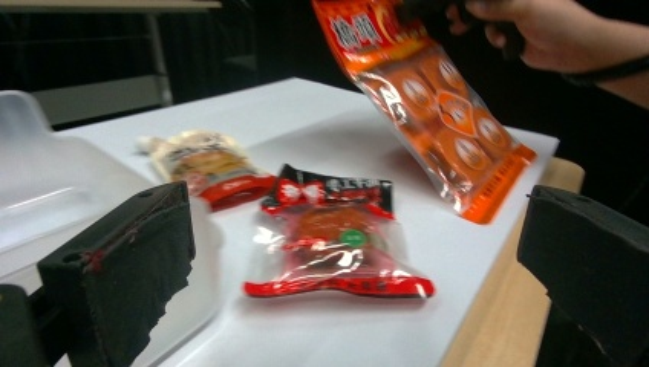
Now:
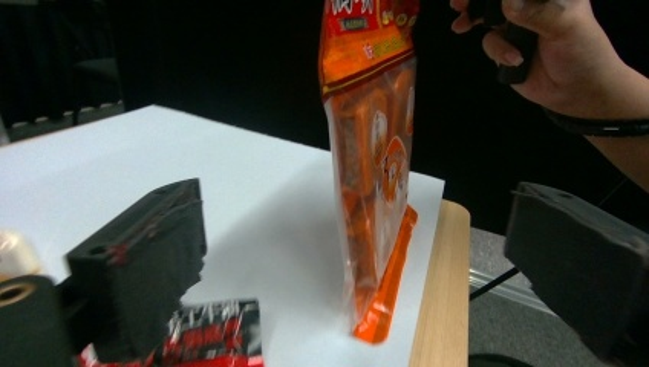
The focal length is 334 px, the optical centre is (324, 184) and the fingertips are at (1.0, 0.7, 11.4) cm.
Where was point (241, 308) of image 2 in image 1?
[380, 183]
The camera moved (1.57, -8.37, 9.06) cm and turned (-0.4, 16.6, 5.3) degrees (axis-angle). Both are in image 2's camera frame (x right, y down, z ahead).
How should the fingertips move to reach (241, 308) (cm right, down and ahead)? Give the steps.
Match in image 1: (380, 183)
Lens distortion: small
Without the rotation = (380, 183) rotated by (0.4, -16.6, -5.3) degrees = (282, 180)
Shift in y = 180 - 308 = -128 px
Pixels from centre = 180 - 184 = -4 px
Depth = (focal length · move down - pixels from centre · move ahead) / shift = (334 · (-8.37) - (-4) · 9.06) / (-128) = (-2795.58 - (-36.24)) / (-128) = -2759.34 / (-128) = 21.6 cm
Right of the camera = (x - centre x) · depth / focal length = (241 - 324) · 21.6 / 334 = -5.4 cm
Down from the camera = (y - centre y) · depth / focal length = (308 - 184) · 21.6 / 334 = 8.0 cm
From the fingertips = (right, down, depth) - fingertips = (-5.4, 8.0, 21.6) - (1.0, 0.7, 11.4) = (-6.4, 7.3, 10.2) cm
Is that point where the fingertips would close? no
